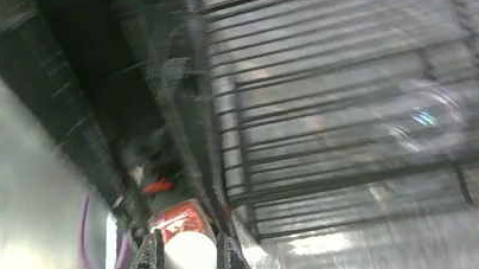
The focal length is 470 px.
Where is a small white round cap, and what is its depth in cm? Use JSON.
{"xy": [191, 250], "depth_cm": 12.8}
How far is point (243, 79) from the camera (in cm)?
57.4
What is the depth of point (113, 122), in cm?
18.4
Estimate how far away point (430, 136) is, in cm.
39.6
